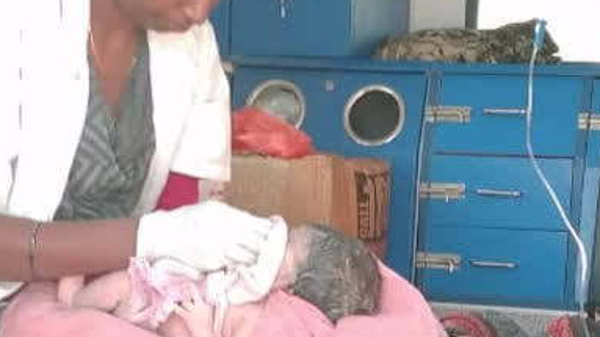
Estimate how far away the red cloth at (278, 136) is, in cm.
327.1
